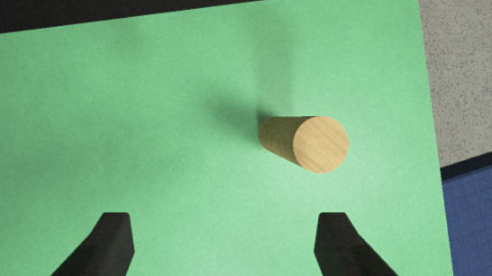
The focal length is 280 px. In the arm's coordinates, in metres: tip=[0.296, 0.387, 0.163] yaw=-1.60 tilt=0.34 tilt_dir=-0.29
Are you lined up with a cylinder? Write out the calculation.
Cylinder: pixel (305, 141)
Where the gripper would land: (211, 173)
Gap right in the picture ≈ 0.043 m
Gap up in the picture ≈ 0.031 m
Picture right, in the arm's axes = (cos(yaw), sin(yaw)) = (cos(-1.60), sin(-1.60)) = (-0.029, -1.000)
Picture up, in the arm's axes = (-sin(yaw), cos(yaw)) = (1.000, -0.029)
Move = gap right * picture right + gap up * picture up = 0.043 * (-0.029, -1.000) + 0.031 * (1.000, -0.029) = (0.030, -0.044) m
New position = tip + move = (0.296, 0.387) + (0.030, -0.044) = (0.326, 0.343) m
Length of the move = sqrt(0.030^2 + (-0.044)^2) = 0.053 m
Lined up (within 0.02 m)? 0.053 >= 0.02, so no
